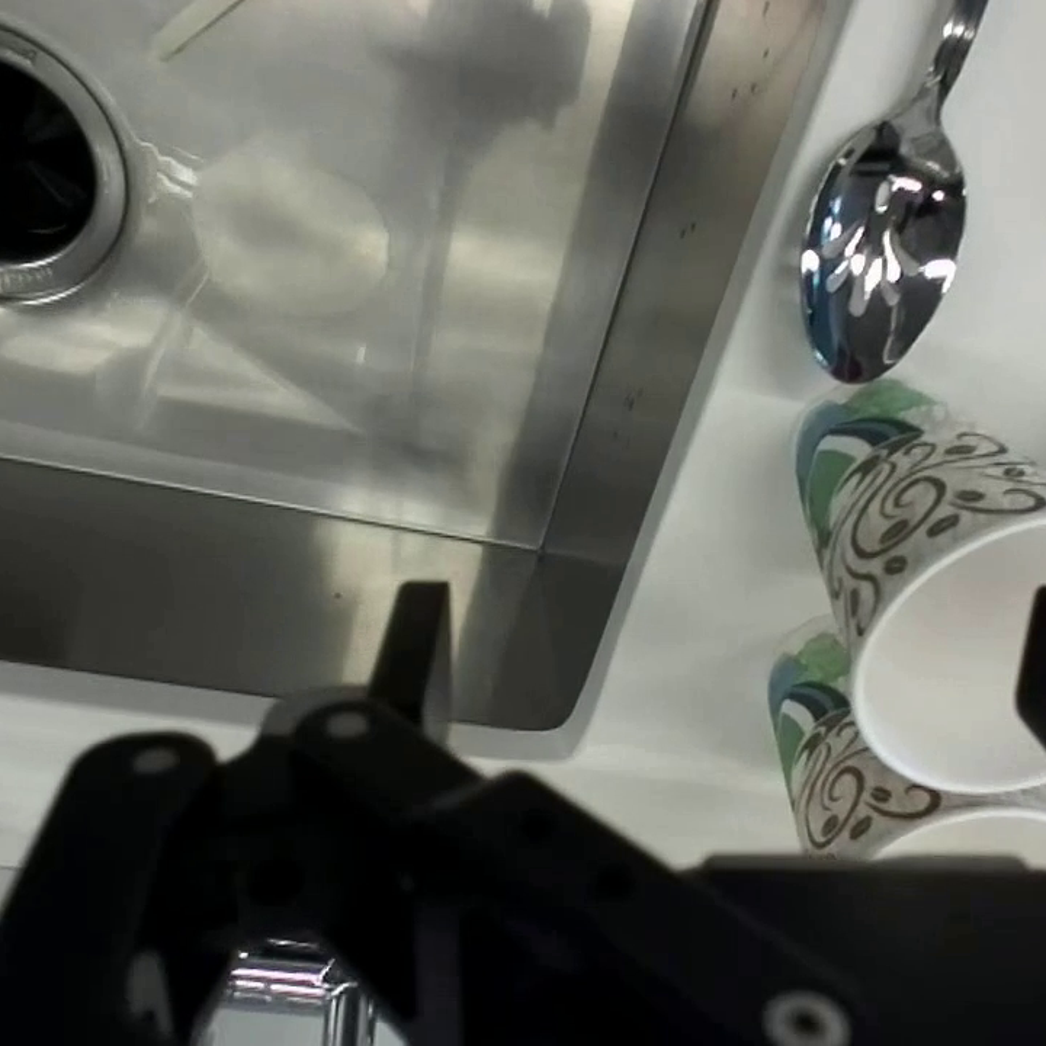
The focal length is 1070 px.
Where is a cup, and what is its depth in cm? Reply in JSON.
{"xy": [952, 528], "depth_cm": 26.1}
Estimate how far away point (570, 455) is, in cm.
55.5
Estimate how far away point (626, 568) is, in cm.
40.8
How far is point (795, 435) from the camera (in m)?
0.363
